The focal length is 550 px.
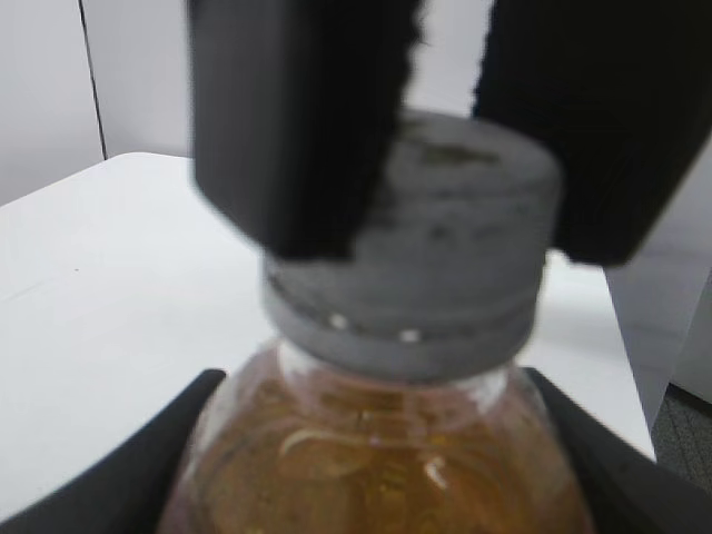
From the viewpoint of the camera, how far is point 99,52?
2.127ft

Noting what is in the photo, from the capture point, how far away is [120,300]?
406mm

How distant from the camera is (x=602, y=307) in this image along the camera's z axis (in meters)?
0.425

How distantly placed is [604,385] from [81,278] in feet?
1.261

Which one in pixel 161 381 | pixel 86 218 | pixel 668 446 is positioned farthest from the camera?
pixel 668 446

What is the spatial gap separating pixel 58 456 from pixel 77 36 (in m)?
0.517

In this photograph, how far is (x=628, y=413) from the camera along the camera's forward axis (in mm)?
321

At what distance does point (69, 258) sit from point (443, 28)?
0.435 metres

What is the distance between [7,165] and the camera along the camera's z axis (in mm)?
596

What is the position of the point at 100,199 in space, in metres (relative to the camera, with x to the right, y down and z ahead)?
(-0.264, -0.051, 0.570)

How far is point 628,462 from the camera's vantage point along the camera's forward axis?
0.252 ft

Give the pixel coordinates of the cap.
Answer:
(428, 250)

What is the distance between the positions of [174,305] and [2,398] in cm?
12.3

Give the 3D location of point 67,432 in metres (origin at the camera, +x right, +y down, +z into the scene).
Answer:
(-0.152, 0.096, 0.290)

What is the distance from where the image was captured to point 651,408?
72.7 centimetres

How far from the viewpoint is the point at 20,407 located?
30.3cm

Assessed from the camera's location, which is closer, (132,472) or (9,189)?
(132,472)

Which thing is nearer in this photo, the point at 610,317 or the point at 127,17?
the point at 610,317
